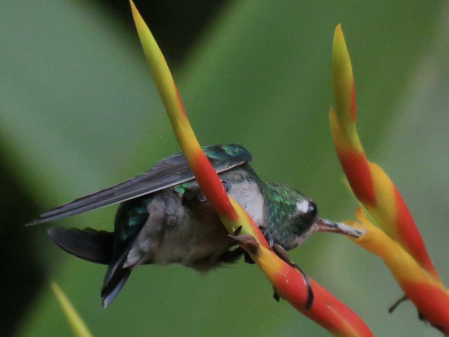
what's the real distance pixel (329,172) to the hummingbird at (185,218)
Use m. Roughly is fine. Just the number.

0.04

From this vantage point, how far off is the hummingbird? Use m. Roughly is fine. Just the number.

0.20

Next: depth of pixel (185,31) minus depth of pixel (294,147). Use m. Roughly is fine. Just the number.

0.07

Pixel (0,220) is how far from pixel (185,31)? Use m. Roughly is fine. Just the number.

0.09

